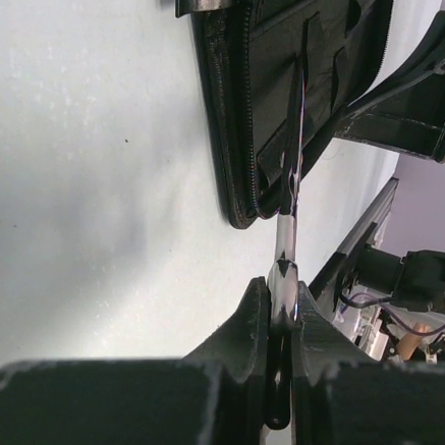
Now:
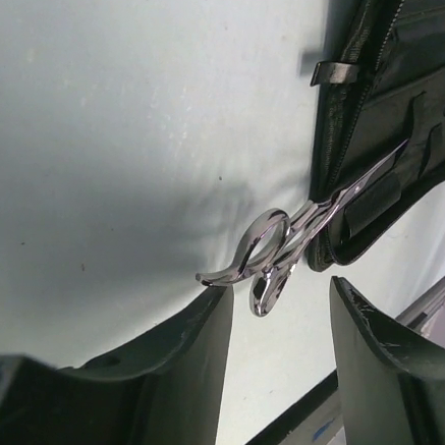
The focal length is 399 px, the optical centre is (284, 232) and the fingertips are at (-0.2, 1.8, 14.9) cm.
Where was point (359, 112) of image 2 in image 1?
[248, 43]
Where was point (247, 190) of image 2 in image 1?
[154, 149]
